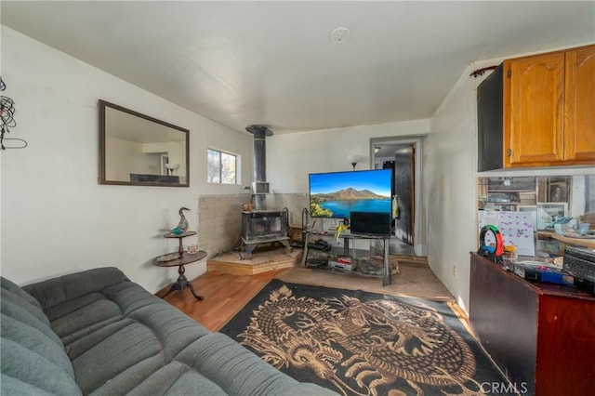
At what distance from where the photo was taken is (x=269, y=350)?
1.64m

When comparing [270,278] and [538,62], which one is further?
[270,278]

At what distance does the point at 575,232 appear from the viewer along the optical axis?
4.96ft

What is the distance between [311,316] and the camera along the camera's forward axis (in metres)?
2.09

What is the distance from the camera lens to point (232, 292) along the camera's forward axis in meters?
2.63

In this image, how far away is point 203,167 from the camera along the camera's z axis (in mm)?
3270

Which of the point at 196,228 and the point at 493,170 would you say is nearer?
the point at 493,170

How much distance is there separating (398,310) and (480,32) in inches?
95.2

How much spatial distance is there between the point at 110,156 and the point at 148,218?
74 cm

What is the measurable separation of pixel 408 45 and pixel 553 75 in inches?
36.2

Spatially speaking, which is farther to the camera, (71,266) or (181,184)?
(181,184)

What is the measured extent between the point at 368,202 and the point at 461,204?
1300mm

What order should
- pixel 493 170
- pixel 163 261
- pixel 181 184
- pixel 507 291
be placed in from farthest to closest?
pixel 181 184 > pixel 163 261 > pixel 493 170 > pixel 507 291

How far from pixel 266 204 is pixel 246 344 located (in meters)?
2.64

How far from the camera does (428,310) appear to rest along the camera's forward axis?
2.16m

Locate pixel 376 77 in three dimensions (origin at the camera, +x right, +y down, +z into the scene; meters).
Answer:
(0.80, -1.21, 2.15)

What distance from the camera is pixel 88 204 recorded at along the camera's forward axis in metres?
1.93

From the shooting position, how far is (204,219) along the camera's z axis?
3264mm

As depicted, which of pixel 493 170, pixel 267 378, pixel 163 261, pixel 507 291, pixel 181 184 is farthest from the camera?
pixel 181 184

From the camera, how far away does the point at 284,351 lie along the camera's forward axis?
1.63 m

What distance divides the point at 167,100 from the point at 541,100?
11.5 feet

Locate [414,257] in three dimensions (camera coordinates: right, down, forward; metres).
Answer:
(1.97, 1.01, 3.62)

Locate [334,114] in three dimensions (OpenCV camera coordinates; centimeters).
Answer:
(56, -126, 325)
